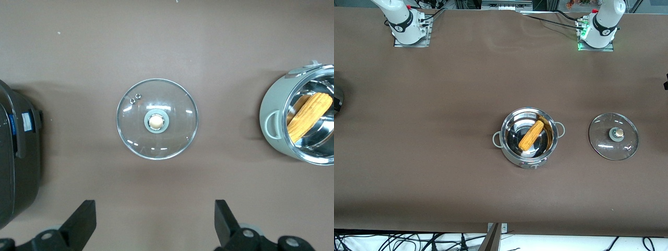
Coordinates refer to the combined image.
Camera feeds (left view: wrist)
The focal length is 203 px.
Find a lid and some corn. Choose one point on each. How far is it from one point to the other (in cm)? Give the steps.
Lid: at (157, 119), depth ≈ 56.0 cm
Corn: at (308, 116), depth ≈ 53.6 cm
Difference in the image plane ≈ 40.4 cm
Depth difference = 56.0 − 53.6 = 2.4 cm
Straight-line distance = √(difference in the image plane² + depth difference²) = √(40.4² + 2.4²) = 40.5 cm
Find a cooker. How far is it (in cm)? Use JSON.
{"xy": [17, 156], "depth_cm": 47.5}
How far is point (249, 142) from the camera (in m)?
0.616
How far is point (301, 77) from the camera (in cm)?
47.3
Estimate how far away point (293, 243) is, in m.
0.093
